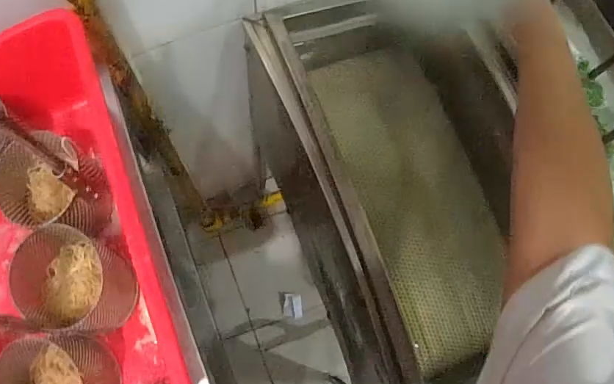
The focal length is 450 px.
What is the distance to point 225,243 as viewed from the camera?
49.45 inches

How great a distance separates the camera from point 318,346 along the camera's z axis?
4.144ft

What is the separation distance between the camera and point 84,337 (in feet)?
1.37

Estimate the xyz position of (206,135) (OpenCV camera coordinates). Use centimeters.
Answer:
(-20.8, -12.0, 93.3)

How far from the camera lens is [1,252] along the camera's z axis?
0.45 m

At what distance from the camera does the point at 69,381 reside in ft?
1.23

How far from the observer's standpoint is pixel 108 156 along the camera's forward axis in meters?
0.34

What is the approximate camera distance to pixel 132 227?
330 mm

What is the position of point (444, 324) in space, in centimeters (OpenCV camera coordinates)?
(20.2, 18.2, 61.0)

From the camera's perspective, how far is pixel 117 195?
0.33 m

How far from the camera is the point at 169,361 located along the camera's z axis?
0.30 meters
